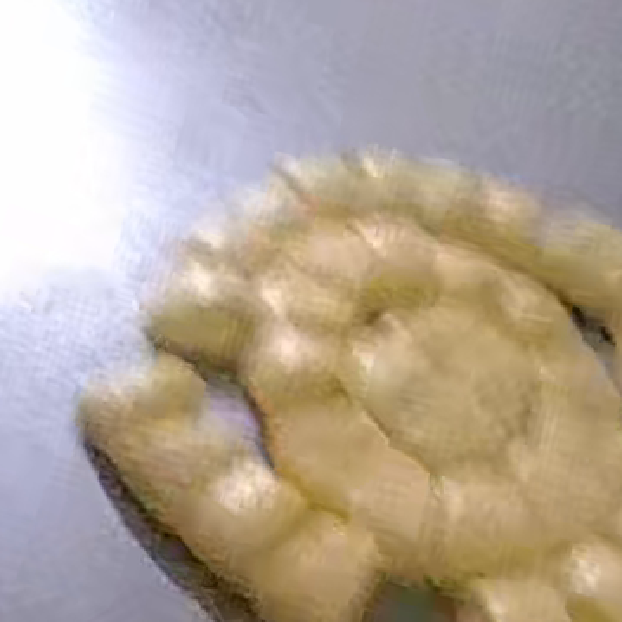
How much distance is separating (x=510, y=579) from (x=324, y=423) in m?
0.104

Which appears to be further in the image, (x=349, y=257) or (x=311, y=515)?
(x=349, y=257)

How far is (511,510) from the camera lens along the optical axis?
0.524 metres

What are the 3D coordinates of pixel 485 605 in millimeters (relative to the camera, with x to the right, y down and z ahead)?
(70, 119, 501)

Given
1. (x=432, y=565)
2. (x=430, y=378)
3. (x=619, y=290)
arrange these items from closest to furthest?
(x=432, y=565)
(x=430, y=378)
(x=619, y=290)

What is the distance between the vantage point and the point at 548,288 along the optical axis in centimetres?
62.3

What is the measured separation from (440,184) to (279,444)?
7.96 inches

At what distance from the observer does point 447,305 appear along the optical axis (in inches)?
23.48

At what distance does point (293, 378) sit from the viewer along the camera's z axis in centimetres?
56.4

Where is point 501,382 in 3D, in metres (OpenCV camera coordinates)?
(0.086, 0.032, 0.565)

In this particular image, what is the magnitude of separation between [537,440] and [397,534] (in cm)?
8.3

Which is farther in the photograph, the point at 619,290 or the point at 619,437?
the point at 619,290

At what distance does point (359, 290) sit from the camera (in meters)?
0.602

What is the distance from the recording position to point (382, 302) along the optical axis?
0.596 m

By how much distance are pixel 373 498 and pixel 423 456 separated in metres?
0.031

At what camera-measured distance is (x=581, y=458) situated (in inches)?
21.68

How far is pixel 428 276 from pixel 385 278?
2.1 cm

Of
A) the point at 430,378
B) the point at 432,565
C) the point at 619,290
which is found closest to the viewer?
the point at 432,565

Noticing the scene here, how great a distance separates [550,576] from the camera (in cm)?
50.8

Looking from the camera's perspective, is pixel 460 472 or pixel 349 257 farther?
pixel 349 257

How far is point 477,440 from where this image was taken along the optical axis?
0.543 meters

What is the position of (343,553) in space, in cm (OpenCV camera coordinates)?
(1.3, 10.0, 50.5)
